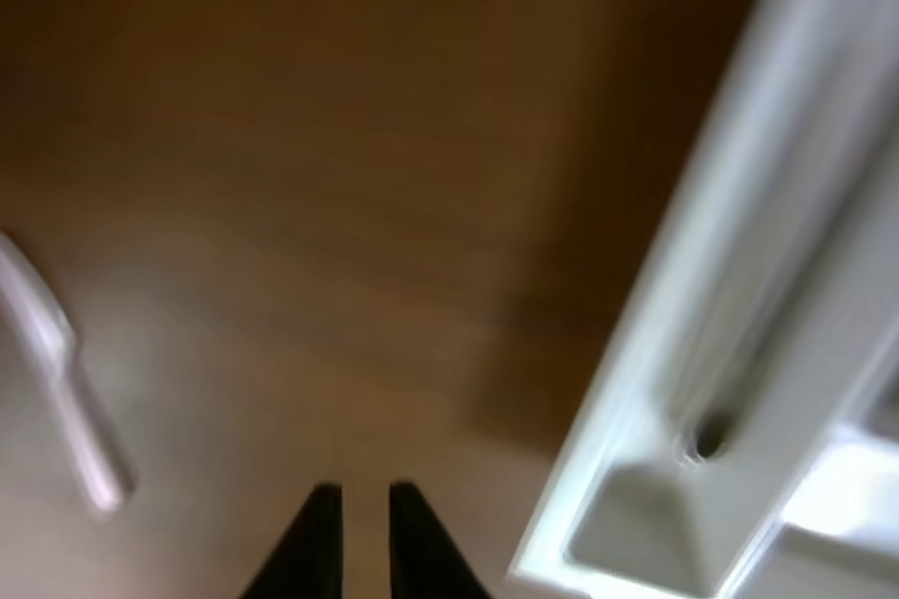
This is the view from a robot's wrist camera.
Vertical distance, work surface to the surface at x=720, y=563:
37 mm.
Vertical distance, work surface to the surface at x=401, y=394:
0 mm.
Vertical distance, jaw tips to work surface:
187 mm.
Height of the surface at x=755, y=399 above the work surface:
19 mm.
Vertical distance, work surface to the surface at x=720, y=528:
29 mm.
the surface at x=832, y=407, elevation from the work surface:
36 mm.
